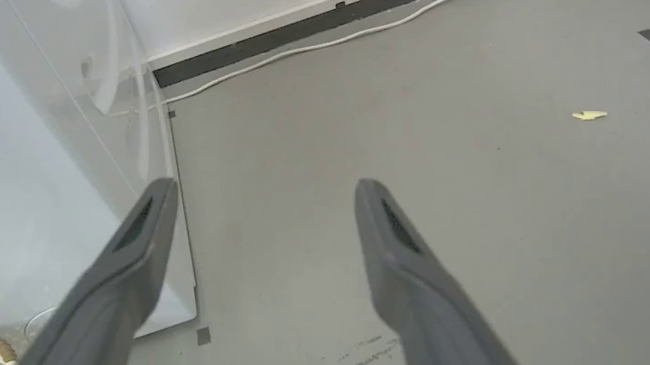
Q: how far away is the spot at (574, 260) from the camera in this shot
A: It's about 584 mm away.
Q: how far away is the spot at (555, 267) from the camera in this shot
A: It's about 581 mm away.
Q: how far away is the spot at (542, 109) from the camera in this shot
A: It's about 757 mm away.
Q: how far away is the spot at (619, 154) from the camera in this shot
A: It's about 684 mm away.
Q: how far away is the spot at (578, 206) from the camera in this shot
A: It's about 635 mm away.
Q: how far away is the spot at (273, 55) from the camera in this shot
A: It's about 961 mm away.
